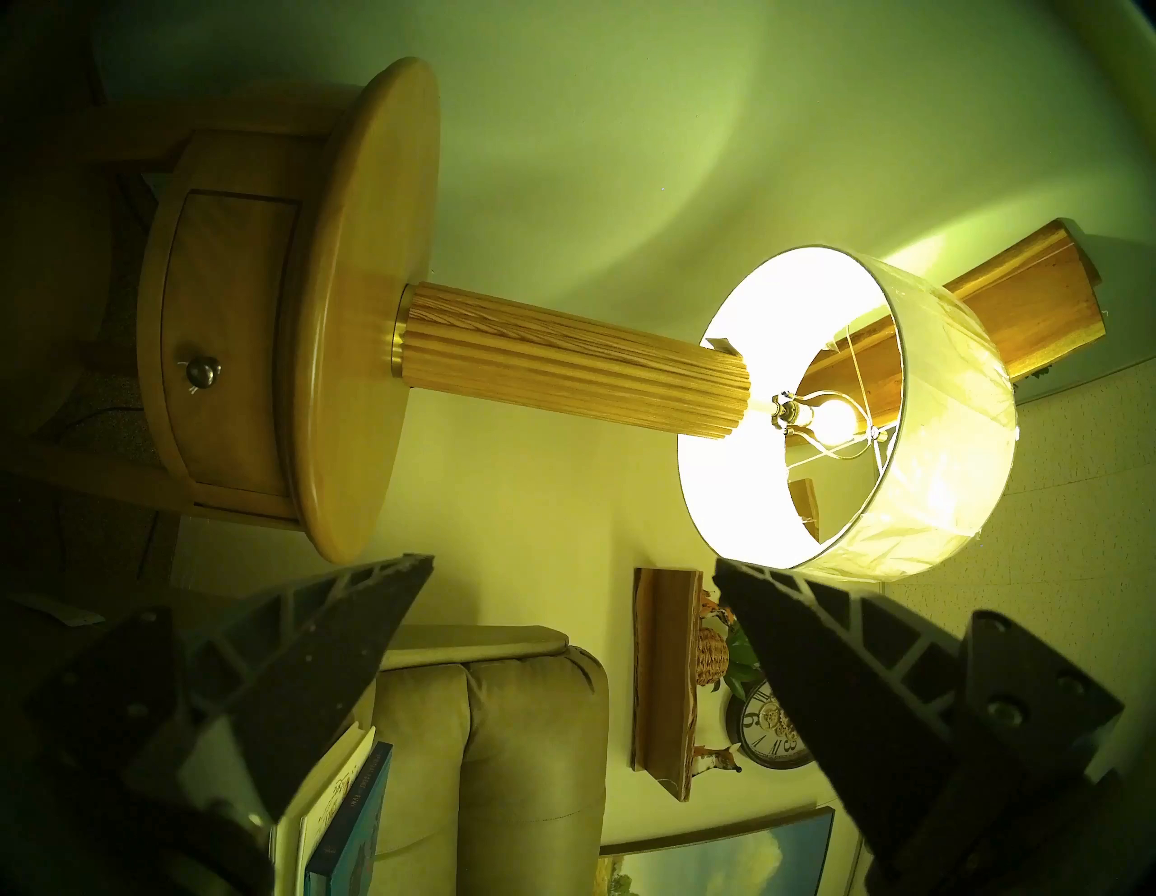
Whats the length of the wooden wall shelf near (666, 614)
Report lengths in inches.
23.3
